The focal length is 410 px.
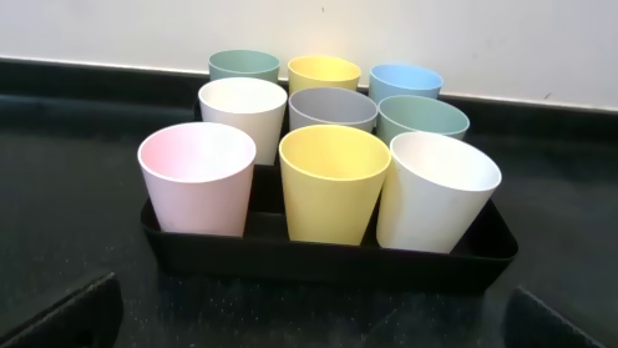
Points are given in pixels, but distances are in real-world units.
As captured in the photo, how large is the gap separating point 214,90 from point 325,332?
0.234 metres

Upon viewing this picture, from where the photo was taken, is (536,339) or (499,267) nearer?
(536,339)

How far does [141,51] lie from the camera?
1.662 feet

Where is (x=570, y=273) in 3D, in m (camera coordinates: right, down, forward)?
(0.209, 0.080, 0.329)

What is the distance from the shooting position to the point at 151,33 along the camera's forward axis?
0.493 m

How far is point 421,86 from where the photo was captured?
46.5 centimetres

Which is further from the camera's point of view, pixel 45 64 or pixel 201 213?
pixel 45 64

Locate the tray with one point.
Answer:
(487, 256)

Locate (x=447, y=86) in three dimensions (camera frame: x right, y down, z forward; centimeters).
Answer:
(16.9, -10.6, 50.0)

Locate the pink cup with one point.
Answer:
[198, 177]

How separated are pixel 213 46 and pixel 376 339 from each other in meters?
0.389

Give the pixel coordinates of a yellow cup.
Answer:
(333, 182)

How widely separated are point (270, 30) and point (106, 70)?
0.723 feet

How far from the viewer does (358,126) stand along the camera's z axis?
1.087 feet

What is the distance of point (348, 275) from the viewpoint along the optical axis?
28.8cm

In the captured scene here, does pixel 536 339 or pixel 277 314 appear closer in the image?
pixel 536 339

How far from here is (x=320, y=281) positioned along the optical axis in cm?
29.3

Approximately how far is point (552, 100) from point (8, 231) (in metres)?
0.585

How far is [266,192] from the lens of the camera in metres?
0.346

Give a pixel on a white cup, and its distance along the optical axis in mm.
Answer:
[437, 190], 255 mm

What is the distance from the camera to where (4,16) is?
19.25 inches
